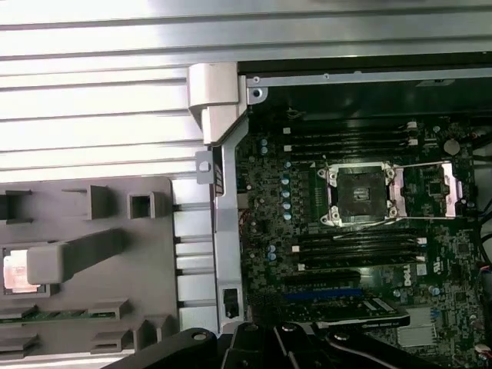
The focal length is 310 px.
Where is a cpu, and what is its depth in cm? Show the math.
Position in the image: (15, 271)
Opposite edges: (21, 250), (21, 293)
Span in pixels = 293 - 250 = 43 px
Physical span ~ 5.1 cm
Depth = focal length * physical span / span in pixels = 310 * 5.1 / 43 = 36.8 cm
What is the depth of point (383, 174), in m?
0.362
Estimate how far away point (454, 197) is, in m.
0.311
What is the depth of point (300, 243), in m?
0.356
